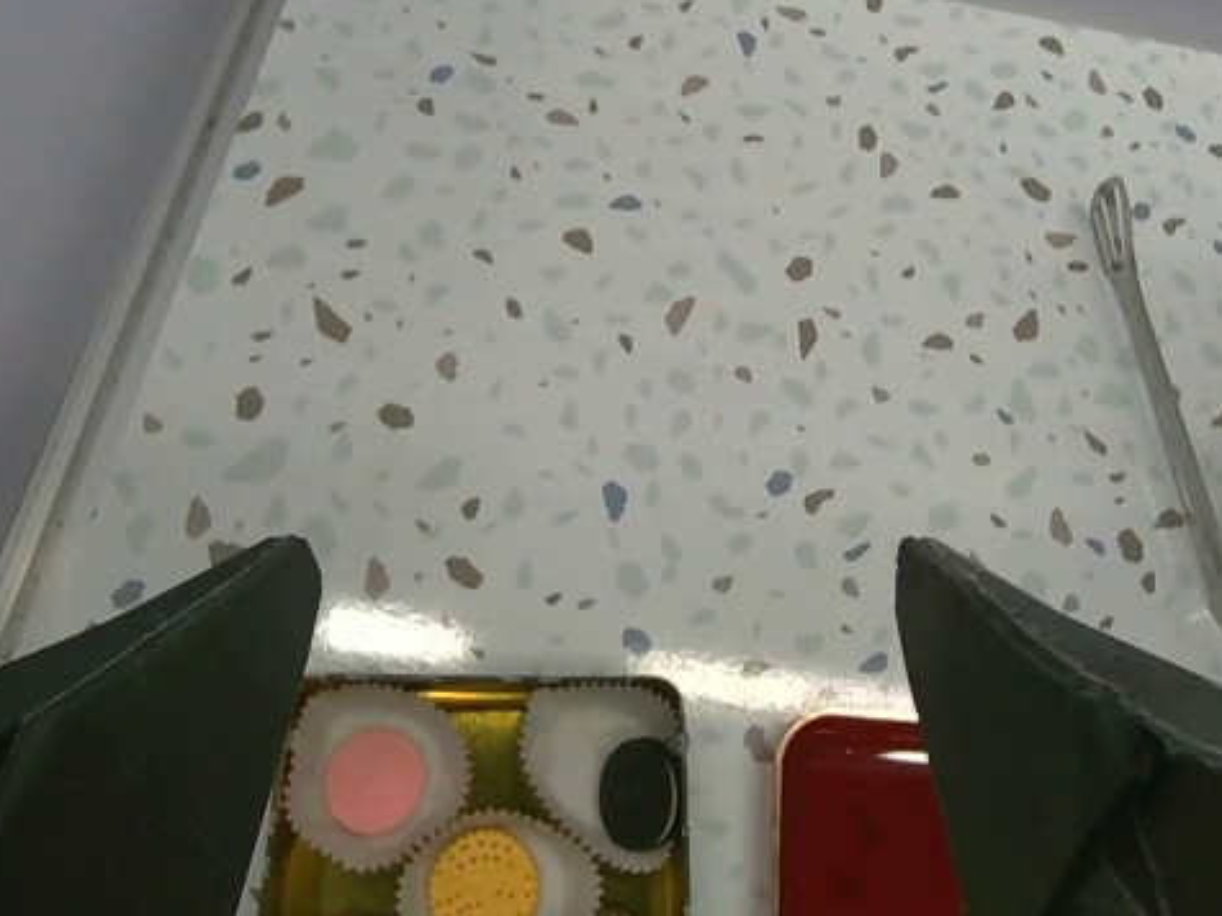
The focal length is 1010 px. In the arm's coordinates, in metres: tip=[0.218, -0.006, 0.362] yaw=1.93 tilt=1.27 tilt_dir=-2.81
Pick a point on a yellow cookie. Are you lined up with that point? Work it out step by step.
Yellow cookie: at (482, 878)
Where the gripper would land if lowered vertically: (556, 754)
Offset right in the image ≈ -0.030 m
Offset up in the image ≈ -0.051 m
Image right, in the arm's axes = (cos(yaw), sin(yaw)) = (cos(1.93), sin(1.93)) = (-0.352, 0.936)
Image up, in the arm's axes = (-sin(yaw), cos(yaw)) = (-0.936, -0.352)
Move = offset right * image right + offset up * image up = -0.030 * (-0.352, 0.936) + (-0.051) * (-0.936, -0.352) = (0.058, -0.010) m
Goal = tip + move = (0.218, -0.006) + (0.058, -0.010) = (0.276, -0.016) m
Length of the move = sqrt(0.058^2 + (-0.010)^2) = 0.059 m
Lined up (within 0.02 m)? 0.059 >= 0.02, so no
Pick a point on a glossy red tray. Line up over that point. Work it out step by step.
Glossy red tray: at (865, 873)
Where the gripper would land if lowered vertically: (556, 754)
Offset right in the image ≈ 0.145 m
Offset up in the image ≈ -0.050 m
Image right, in the arm's axes = (cos(yaw), sin(yaw)) = (cos(1.93), sin(1.93)) = (-0.352, 0.936)
Image up, in the arm's axes = (-sin(yaw), cos(yaw)) = (-0.936, -0.352)
Move = offset right * image right + offset up * image up = 0.145 * (-0.352, 0.936) + (-0.050) * (-0.936, -0.352) = (-0.004, 0.153) m
Goal = tip + move = (0.218, -0.006) + (-0.004, 0.153) = (0.214, 0.147) m
Length of the move = sqrt((-0.004)^2 + 0.153^2) = 0.153 m
Already lined up (within 0.02 m)? 0.153 >= 0.02, so no
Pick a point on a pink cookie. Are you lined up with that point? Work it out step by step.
Pink cookie: at (379, 768)
Where the gripper would land if lowered vertically: (556, 754)
Offset right in the image ≈ -0.077 m
Offset up in the image ≈ -0.008 m
Image right, in the arm's axes = (cos(yaw), sin(yaw)) = (cos(1.93), sin(1.93)) = (-0.352, 0.936)
Image up, in the arm's axes = (-sin(yaw), cos(yaw)) = (-0.936, -0.352)
Move = offset right * image right + offset up * image up = -0.077 * (-0.352, 0.936) + (-0.008) * (-0.936, -0.352) = (0.035, -0.069) m
Goal = tip + move = (0.218, -0.006) + (0.035, -0.069) = (0.253, -0.075) m
Length of the move = sqrt(0.035^2 + (-0.069)^2) = 0.077 m
Lined up (within 0.02 m)? 0.077 >= 0.02, so no
